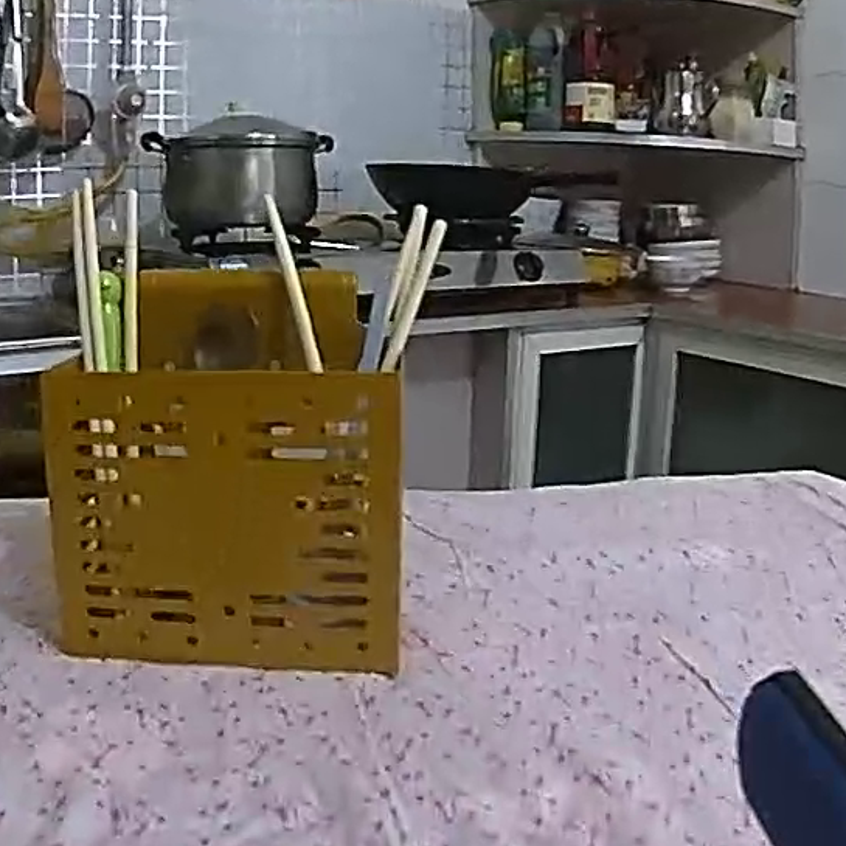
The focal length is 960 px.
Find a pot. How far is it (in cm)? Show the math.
Pixel: (228, 168)
Edge pixels: (235, 114), (239, 228)
Span in pixels = √((239 − 235)² + (228 − 114)²) = 114 px
Real span ≈ 17.9 cm
Distance from the camera = focal length × real span ÷ span in pixels = 960 × 17.9 ÷ 114 = 150.7 cm
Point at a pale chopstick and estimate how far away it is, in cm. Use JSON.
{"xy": [298, 301], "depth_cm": 44.0}
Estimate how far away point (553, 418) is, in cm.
158.8
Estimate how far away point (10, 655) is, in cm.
40.2
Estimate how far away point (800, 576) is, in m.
0.476
